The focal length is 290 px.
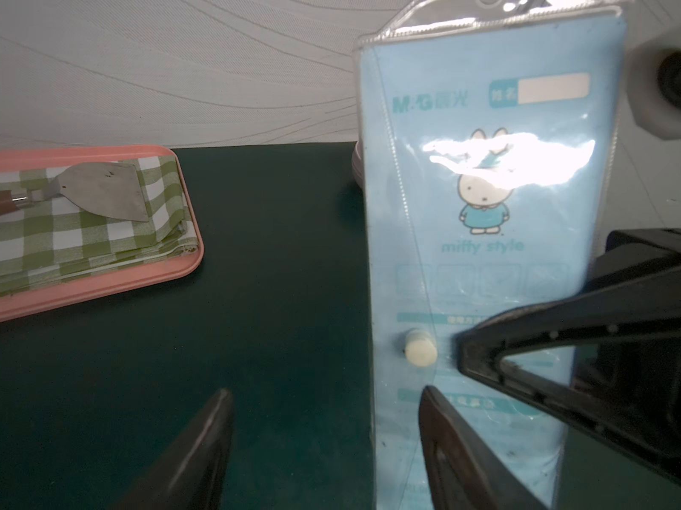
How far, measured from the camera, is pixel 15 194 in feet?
0.893

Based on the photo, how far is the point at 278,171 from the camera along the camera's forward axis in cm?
46.5

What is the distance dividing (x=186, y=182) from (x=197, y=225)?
77mm

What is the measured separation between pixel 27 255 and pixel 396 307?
36.5 cm

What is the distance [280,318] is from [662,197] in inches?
24.30

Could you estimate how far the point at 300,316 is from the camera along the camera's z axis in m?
0.333

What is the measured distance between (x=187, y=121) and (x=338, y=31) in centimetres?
26.7

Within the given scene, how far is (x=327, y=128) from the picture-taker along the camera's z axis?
553mm

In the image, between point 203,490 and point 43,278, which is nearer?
point 203,490

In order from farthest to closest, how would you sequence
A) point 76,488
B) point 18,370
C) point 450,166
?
point 18,370 → point 76,488 → point 450,166

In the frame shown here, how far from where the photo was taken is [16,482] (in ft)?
0.634

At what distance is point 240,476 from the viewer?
237mm

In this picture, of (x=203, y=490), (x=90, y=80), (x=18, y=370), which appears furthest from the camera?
(x=90, y=80)

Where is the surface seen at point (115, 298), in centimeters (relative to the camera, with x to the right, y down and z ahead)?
(-23.0, 4.1, 27.9)

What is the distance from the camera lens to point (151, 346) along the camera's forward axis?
267 millimetres

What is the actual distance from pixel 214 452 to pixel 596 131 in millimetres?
148

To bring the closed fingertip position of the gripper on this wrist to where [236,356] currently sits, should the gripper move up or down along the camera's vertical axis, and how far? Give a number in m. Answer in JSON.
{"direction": "down", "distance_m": 0.049}

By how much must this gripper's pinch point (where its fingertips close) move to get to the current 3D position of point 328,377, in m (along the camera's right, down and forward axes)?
(-0.008, 0.073, 0.209)

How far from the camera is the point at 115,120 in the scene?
1.210 ft

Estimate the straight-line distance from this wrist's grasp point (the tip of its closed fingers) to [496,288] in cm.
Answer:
7.5

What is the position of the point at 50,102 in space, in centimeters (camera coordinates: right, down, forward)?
(-35.3, -17.4, 32.1)

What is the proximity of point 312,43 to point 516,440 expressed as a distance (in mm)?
498

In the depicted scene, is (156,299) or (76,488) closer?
(76,488)

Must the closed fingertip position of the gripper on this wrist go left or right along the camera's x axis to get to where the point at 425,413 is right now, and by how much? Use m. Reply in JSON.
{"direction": "right", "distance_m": 0.033}

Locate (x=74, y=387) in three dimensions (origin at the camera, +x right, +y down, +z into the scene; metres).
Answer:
(-0.226, 0.105, 0.231)

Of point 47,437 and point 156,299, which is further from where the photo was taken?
point 156,299

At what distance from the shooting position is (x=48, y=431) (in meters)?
0.212
